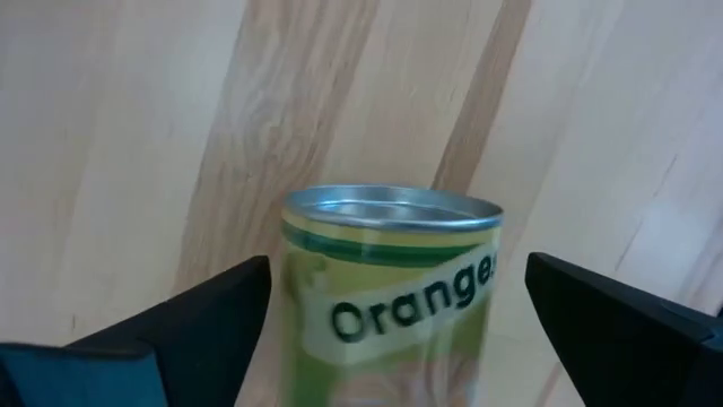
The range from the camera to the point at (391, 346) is 9.1cm.
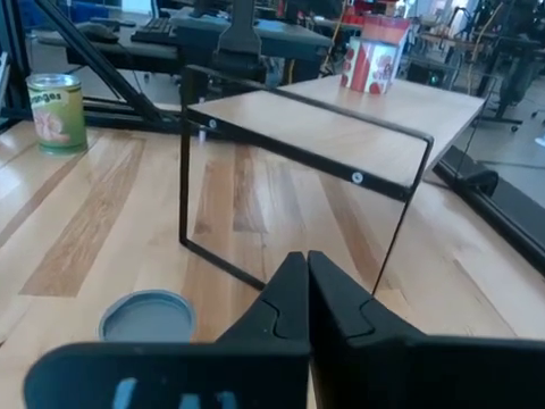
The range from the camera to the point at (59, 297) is 30.3cm.
